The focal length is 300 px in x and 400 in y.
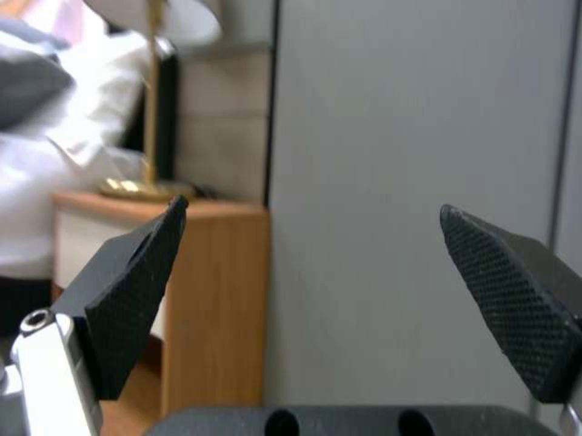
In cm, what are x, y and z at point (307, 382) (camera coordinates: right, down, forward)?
(3.8, 29.0, 69.5)

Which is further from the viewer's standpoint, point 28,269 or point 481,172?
point 28,269

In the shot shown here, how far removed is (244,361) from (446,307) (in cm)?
44.4

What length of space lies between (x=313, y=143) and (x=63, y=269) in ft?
1.94

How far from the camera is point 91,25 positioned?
1.02m

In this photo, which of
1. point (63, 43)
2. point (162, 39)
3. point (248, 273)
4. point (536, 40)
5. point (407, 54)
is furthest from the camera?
point (63, 43)

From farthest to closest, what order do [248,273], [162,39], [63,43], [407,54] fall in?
[63,43] > [162,39] > [248,273] > [407,54]

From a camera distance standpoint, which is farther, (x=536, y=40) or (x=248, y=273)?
(x=248, y=273)

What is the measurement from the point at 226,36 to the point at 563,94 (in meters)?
0.72

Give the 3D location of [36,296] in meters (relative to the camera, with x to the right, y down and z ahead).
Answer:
(-0.591, 0.136, 0.678)

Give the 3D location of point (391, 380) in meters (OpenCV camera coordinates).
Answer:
(0.203, 0.246, 0.593)

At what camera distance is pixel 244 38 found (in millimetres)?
762

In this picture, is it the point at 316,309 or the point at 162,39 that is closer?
the point at 316,309

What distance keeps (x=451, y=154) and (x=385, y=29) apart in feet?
0.74

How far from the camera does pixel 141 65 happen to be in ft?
2.82

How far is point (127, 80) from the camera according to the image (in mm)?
836

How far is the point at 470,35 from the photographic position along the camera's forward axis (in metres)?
0.51

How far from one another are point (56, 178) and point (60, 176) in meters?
0.01

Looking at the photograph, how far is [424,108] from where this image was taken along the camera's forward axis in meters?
0.55

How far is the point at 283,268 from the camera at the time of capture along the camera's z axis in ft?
2.38

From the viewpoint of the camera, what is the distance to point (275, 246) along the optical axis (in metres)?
0.74

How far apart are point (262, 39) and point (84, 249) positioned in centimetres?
53.4

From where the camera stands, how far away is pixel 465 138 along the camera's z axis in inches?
20.39
